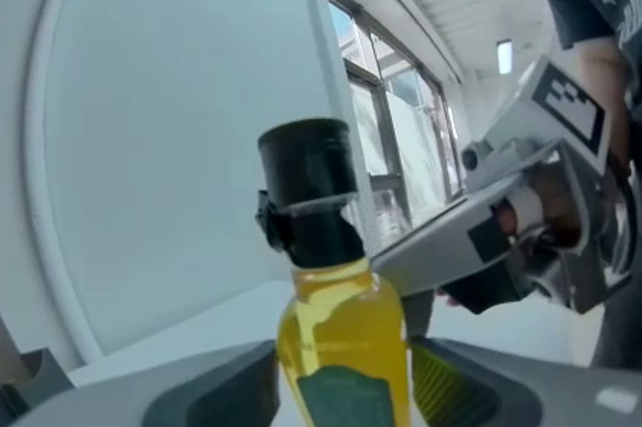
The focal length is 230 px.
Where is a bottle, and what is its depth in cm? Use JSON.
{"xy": [342, 349], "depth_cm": 7.2}
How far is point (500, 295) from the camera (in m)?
0.145
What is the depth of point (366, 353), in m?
0.072
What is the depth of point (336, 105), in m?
0.783
